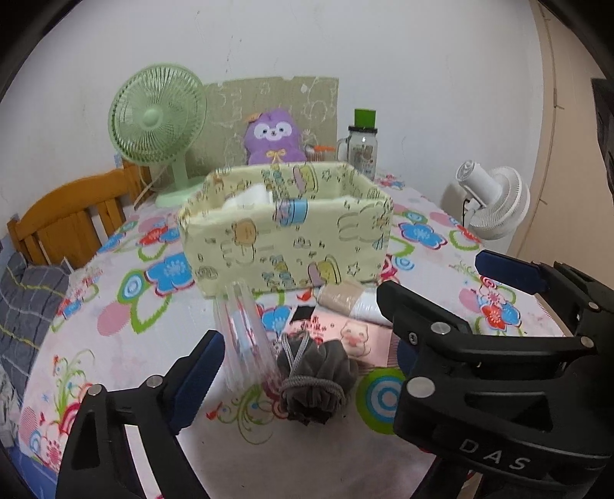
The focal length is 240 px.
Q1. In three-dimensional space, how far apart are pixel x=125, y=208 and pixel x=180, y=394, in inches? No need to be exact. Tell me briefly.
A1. Measured point to point, pixel x=125, y=208 and pixel x=180, y=394 are 31 inches apart.

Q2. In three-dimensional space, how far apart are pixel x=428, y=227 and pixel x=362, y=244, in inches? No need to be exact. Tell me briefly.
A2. Measured point to point, pixel x=428, y=227 and pixel x=362, y=244 are 9 inches apart.

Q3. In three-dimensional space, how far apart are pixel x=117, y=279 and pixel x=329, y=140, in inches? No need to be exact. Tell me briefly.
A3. Measured point to point, pixel x=117, y=279 and pixel x=329, y=140 are 24 inches apart.

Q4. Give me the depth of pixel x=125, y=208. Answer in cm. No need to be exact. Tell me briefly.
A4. The depth of pixel x=125, y=208 is 58 centimetres.

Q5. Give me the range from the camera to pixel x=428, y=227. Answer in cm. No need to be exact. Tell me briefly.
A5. The distance between the lens and pixel x=428, y=227 is 37 centimetres.

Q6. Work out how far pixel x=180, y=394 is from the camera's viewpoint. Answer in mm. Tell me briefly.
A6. The range from the camera to pixel x=180, y=394 is 68 millimetres.

